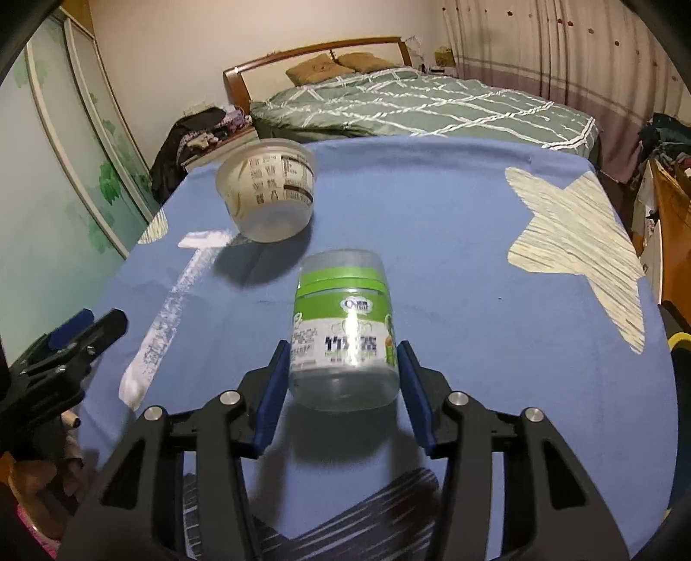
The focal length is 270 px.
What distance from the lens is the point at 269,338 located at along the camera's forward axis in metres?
0.172

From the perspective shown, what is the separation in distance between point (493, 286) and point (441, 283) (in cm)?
3.8

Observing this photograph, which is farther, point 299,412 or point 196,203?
point 196,203

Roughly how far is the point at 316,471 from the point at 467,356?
105 millimetres

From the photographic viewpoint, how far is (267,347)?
0.549ft

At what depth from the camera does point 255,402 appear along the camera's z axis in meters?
0.076

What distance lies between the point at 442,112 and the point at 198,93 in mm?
1873

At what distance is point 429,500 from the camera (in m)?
0.091

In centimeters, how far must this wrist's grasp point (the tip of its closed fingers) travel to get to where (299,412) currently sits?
4.5

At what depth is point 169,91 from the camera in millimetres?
1349

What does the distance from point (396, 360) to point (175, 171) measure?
206.5 centimetres

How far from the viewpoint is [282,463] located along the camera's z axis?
0.117 metres

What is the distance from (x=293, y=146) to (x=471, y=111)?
122.5cm

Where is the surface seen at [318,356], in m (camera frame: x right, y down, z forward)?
(-0.010, 0.030, 0.104)

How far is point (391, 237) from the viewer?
211 mm

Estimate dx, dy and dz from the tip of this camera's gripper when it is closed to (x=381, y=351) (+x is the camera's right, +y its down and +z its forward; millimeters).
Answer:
(15, -8, -24)

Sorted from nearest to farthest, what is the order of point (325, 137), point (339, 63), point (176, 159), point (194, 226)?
point (194, 226), point (325, 137), point (176, 159), point (339, 63)

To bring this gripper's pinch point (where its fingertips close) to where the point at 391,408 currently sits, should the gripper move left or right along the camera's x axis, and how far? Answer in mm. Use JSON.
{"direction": "right", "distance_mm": 25}

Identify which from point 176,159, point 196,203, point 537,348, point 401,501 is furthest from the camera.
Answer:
point 176,159

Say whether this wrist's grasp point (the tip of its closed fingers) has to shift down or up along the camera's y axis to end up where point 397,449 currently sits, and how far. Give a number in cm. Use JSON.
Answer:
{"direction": "down", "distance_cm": 4.8}

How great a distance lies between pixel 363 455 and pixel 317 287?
0.089m

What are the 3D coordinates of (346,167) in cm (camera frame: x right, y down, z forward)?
(0.5, -13.8, 29.8)

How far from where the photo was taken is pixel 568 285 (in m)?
0.146

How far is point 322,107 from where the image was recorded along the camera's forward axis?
4.276ft

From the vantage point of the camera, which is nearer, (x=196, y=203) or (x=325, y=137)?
(x=196, y=203)

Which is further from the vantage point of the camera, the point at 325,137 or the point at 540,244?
the point at 325,137

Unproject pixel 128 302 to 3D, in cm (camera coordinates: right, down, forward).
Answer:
(-24.9, 2.3, 23.4)
